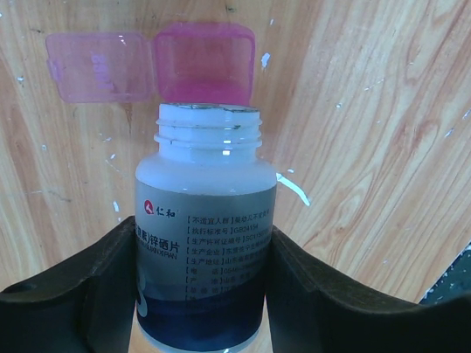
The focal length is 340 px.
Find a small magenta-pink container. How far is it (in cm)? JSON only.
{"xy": [204, 62], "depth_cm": 14.9}
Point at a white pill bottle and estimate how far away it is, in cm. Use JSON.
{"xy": [204, 232], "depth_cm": 10.3}
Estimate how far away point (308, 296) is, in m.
0.08
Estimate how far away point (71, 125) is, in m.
0.18
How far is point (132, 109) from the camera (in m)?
0.17
